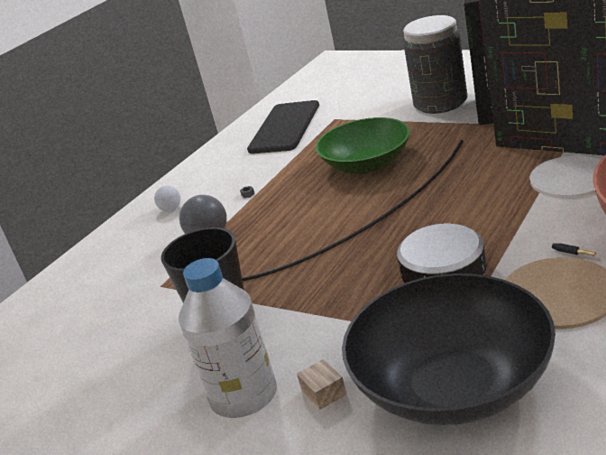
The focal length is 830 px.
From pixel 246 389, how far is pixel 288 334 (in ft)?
0.360

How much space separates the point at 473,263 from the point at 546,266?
7.3cm

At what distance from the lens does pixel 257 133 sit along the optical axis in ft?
4.005

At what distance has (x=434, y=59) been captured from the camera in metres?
1.114

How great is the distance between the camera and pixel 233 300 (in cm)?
68.3

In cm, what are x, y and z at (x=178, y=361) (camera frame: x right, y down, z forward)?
(-12.2, 13.1, 80.8)

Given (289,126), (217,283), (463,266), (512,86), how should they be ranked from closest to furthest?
(217,283) → (463,266) → (512,86) → (289,126)

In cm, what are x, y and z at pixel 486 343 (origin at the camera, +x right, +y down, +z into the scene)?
(16.0, 10.1, 72.4)

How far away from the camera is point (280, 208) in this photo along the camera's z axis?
1.027m

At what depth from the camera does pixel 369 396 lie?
25.37 inches

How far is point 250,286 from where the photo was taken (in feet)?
2.928

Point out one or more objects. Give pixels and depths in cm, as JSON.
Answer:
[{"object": "block", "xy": [321, 384], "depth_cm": 70.5}, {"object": "ball", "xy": [167, 198], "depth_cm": 106.3}, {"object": "can", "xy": [441, 252], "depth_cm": 80.6}, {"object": "bowl", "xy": [363, 144], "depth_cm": 110.9}]

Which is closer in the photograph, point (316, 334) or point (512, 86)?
point (316, 334)

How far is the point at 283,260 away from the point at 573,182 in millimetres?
333

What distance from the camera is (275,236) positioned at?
970 millimetres

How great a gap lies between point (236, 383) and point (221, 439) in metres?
0.050

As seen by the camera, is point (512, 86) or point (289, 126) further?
point (289, 126)

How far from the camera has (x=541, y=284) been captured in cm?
78.0
